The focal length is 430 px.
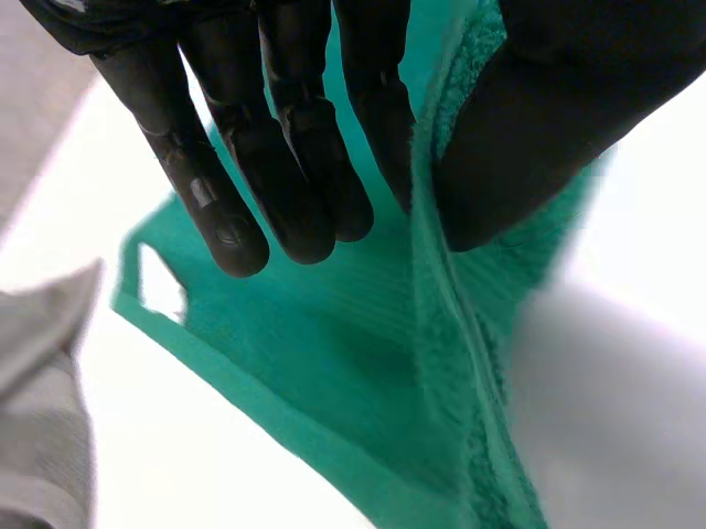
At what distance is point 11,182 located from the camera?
0.61m

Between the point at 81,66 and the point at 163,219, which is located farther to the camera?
the point at 81,66

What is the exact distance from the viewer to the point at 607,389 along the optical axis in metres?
0.19

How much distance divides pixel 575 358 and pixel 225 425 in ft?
0.62

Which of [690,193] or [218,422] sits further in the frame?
[218,422]

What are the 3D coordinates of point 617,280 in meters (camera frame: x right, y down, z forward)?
(0.124, 0.006, 0.202)

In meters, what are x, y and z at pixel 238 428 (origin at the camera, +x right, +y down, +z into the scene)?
(-0.066, 0.092, 0.247)

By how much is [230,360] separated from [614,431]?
0.673 feet

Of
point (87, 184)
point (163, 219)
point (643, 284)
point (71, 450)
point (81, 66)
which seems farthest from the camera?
point (81, 66)

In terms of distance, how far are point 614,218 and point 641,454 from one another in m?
0.11

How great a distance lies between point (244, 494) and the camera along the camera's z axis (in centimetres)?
23.1

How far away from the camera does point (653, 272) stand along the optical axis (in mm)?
198

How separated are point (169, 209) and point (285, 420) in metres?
0.21

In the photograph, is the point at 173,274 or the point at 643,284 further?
the point at 173,274

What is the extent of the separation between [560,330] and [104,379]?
12.33 inches

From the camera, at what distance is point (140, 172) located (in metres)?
0.42

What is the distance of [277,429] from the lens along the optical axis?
0.24 meters

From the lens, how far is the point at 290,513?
219 mm

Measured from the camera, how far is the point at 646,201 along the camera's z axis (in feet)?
0.69

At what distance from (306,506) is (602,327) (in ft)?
0.55

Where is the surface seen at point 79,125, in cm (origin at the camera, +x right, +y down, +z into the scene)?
(-38.4, -20.1, 60.2)

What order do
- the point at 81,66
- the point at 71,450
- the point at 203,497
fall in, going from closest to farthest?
the point at 203,497, the point at 71,450, the point at 81,66

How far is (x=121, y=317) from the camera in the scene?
339 millimetres
